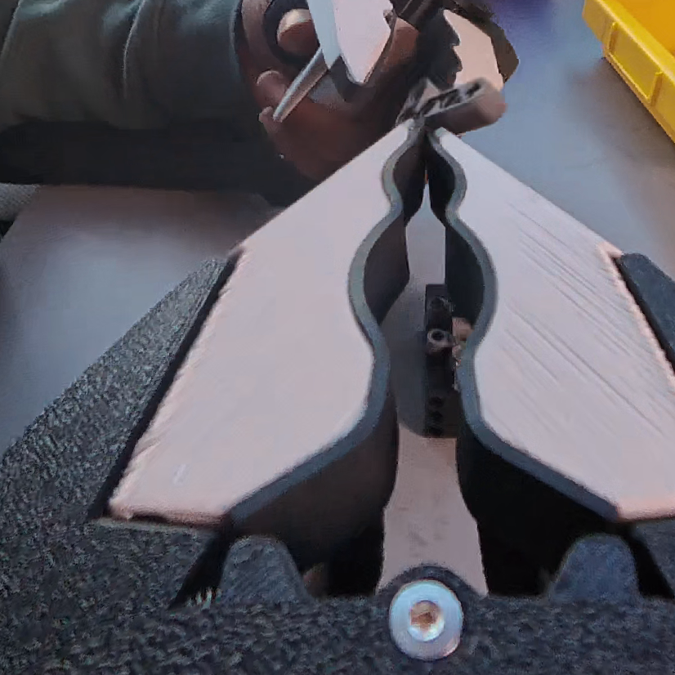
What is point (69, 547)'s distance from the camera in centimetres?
7.0

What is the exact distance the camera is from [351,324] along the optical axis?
0.284 ft

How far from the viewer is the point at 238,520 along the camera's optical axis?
0.070 m

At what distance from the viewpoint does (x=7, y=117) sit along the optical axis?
1.202 feet

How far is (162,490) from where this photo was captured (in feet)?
0.240

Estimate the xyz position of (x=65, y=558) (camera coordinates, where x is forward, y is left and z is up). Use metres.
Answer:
(0.069, 0.023, -0.018)

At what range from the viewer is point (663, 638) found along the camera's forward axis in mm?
54

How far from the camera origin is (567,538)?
0.071 meters

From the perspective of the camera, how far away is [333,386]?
0.080 meters

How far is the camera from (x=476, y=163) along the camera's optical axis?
4.39 inches
